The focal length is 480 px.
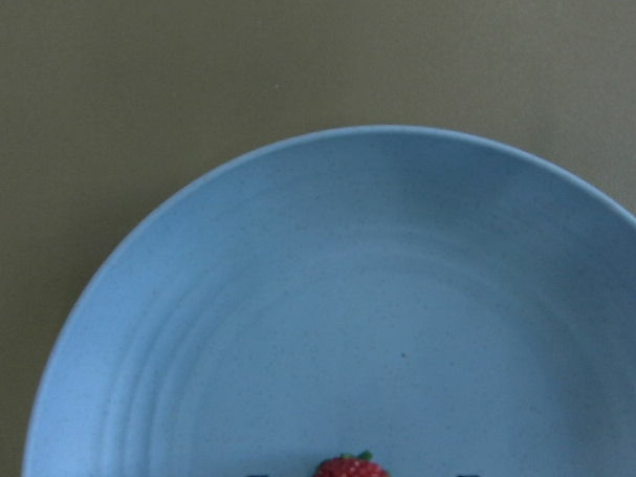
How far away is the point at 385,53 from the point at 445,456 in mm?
152

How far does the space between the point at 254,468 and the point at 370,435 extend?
0.141 ft

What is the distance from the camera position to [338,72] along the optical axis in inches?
7.60

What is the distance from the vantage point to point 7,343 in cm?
19.1

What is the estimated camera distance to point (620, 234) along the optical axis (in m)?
0.152

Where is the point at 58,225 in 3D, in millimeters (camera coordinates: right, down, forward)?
(-105, -5, 196)

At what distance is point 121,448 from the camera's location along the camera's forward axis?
6.66 inches

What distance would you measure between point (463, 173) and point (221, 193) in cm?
8.2

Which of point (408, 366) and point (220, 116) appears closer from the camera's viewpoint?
point (408, 366)

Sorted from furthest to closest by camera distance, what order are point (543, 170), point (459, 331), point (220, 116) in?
point (220, 116) > point (459, 331) > point (543, 170)

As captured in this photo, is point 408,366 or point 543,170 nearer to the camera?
point 543,170

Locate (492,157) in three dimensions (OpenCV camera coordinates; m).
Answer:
(0.057, -0.026, 0.156)

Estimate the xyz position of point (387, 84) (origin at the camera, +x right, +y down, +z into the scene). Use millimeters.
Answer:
(27, -61, 191)

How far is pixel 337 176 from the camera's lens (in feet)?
0.554

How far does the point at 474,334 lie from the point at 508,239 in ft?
0.118

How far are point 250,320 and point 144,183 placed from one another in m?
0.071

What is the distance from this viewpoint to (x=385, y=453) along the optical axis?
0.170 m

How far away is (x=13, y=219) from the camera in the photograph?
198 millimetres

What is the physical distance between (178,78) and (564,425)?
0.640 feet

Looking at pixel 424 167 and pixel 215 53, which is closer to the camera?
pixel 424 167

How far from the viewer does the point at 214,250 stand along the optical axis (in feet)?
0.566

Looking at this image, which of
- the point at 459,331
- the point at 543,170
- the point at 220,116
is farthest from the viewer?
the point at 220,116

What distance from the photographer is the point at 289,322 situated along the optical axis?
0.178 m
